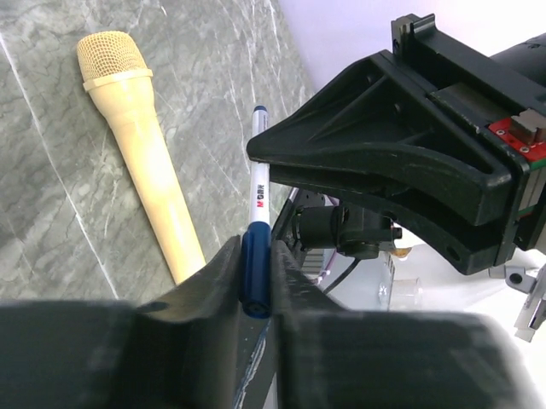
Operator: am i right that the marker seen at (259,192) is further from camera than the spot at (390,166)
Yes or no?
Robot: Yes.
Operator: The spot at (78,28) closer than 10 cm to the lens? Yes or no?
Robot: No.
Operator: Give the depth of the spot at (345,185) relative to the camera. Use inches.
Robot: 6.5 in.
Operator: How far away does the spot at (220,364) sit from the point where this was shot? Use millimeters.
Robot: 78 mm.
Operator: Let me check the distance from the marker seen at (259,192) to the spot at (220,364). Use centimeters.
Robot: 9.8 cm.
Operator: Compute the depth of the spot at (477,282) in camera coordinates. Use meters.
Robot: 0.993 m.
